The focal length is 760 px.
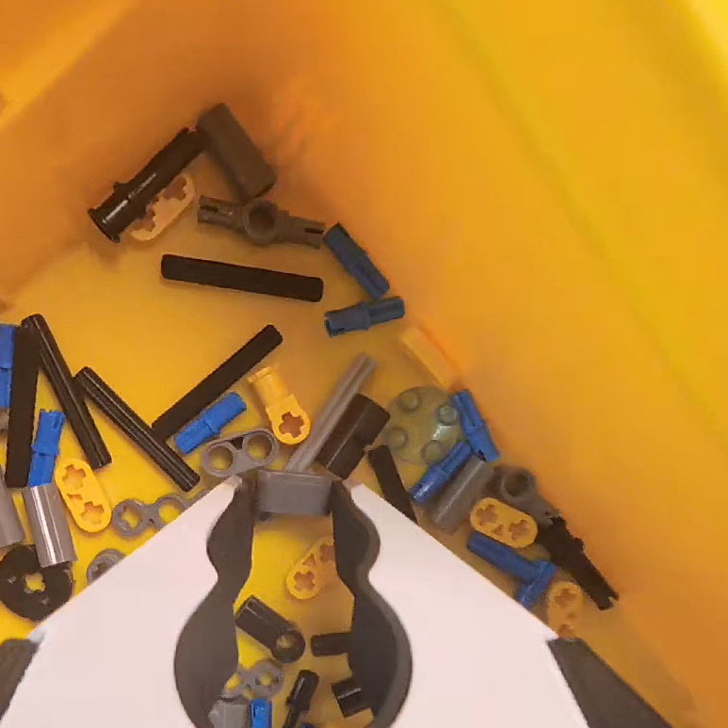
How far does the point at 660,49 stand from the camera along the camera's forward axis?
0.226 feet

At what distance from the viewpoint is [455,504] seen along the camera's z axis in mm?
156

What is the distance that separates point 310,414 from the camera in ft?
0.519

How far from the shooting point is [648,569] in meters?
0.139

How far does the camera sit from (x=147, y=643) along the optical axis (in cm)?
8.6

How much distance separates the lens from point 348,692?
0.496 ft

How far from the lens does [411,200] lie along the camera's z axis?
0.126m

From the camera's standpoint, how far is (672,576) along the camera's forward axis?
0.429 feet
